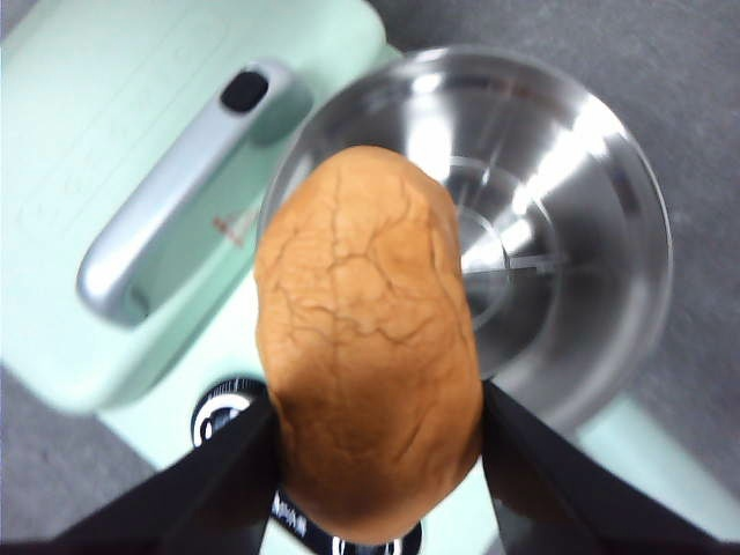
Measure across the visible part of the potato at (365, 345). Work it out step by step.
Actual size ≈ 4.4 cm
Edge pixels: (261, 361), (470, 329)
Size in the image = √((470 − 261)² + (361 − 329)²) = 211 px
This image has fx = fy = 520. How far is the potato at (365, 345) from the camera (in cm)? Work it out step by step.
Depth = focal length × actual size / size in the image = 520 × 4.4 / 211 = 10.8 cm
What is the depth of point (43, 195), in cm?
26.4
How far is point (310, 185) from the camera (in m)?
0.118
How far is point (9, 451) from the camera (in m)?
0.335
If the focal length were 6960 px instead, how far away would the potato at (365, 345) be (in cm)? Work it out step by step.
Depth = focal length × actual size / size in the image = 6960 × 4.4 / 211 = 145.1 cm
